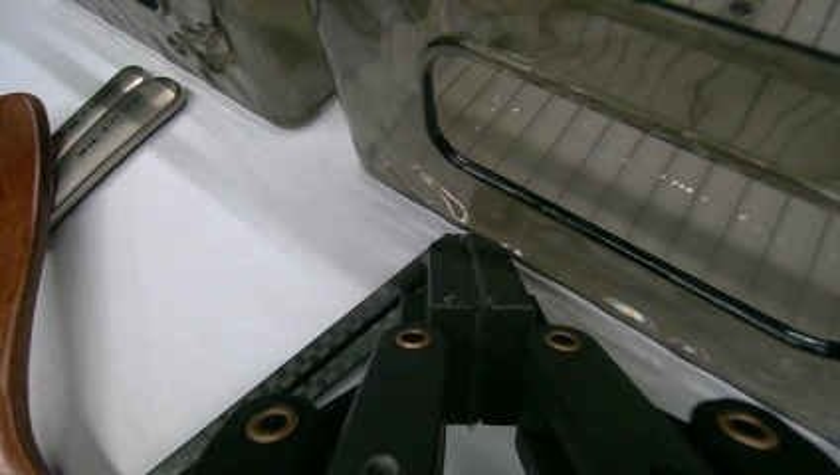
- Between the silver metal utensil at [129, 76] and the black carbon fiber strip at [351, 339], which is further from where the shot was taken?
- The silver metal utensil
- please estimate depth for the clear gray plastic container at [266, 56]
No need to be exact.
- 12cm
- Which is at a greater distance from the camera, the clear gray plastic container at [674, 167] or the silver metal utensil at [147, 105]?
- The silver metal utensil
